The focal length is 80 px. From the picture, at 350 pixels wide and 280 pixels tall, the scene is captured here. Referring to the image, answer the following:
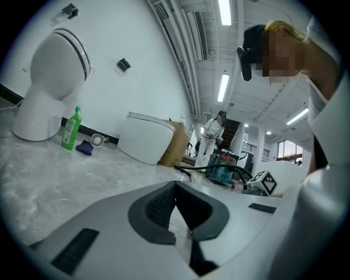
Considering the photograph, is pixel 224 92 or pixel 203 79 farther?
pixel 203 79

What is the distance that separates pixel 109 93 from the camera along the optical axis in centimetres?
83.3

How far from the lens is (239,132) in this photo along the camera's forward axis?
3.529m

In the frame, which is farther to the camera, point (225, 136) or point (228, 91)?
point (225, 136)

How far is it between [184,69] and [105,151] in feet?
9.507

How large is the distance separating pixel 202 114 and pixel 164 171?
4.285m

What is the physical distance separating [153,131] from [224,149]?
4718 millimetres

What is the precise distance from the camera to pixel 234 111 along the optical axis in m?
3.213

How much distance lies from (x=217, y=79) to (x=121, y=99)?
2832 mm

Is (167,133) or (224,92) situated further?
(224,92)

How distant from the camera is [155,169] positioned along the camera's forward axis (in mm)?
723

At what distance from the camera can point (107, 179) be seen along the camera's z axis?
0.870 ft

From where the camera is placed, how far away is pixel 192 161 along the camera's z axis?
3.298 metres

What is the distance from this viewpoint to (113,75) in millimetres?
772

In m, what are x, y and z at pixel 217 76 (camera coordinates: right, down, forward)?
(1.367, -2.061, 2.070)

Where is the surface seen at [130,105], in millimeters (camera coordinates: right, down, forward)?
(-716, -577, 1198)

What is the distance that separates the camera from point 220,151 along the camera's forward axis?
2.782m
